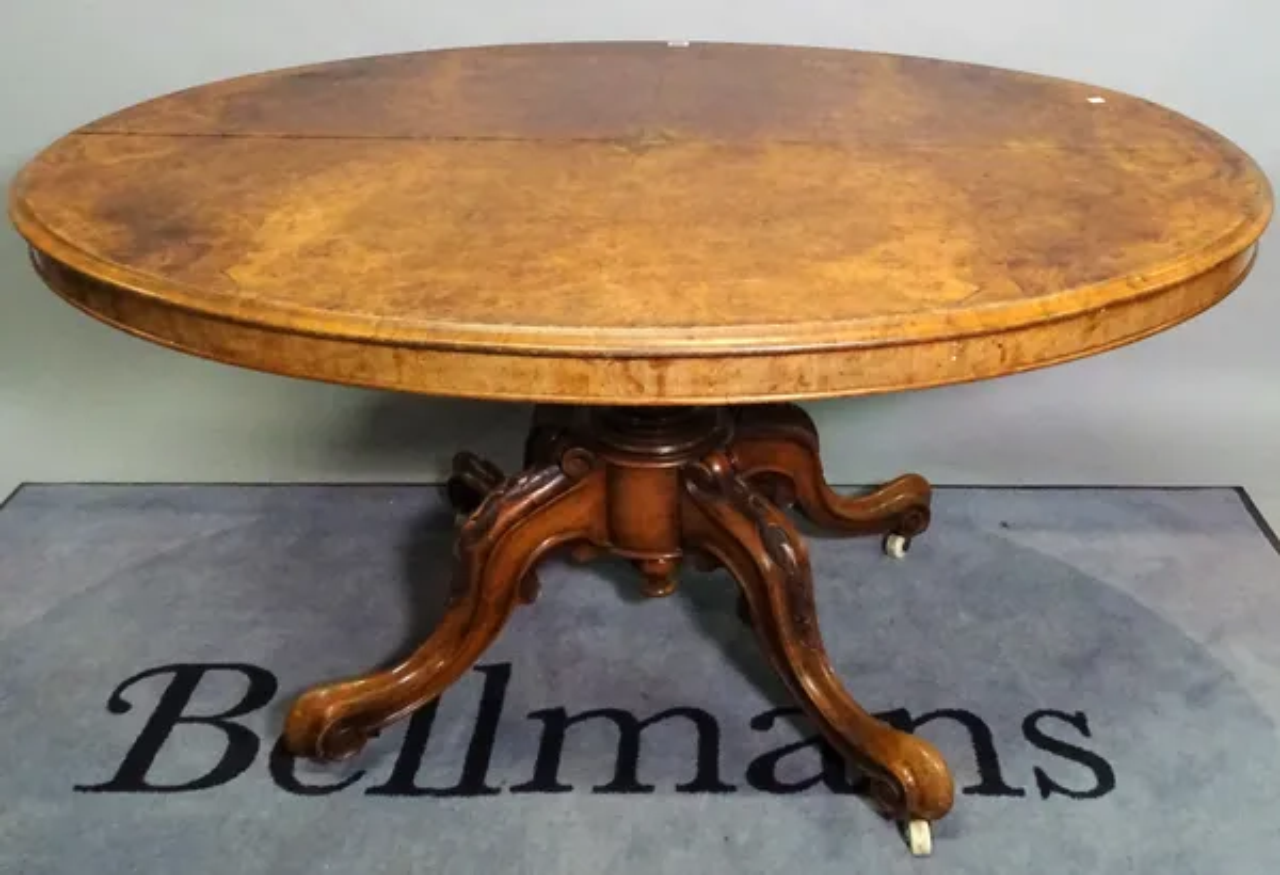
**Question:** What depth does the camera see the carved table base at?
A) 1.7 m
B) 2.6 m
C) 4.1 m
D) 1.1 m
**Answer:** B

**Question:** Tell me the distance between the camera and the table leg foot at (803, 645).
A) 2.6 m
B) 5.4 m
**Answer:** A

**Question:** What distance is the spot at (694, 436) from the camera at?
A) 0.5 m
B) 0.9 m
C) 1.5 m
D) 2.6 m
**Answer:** D

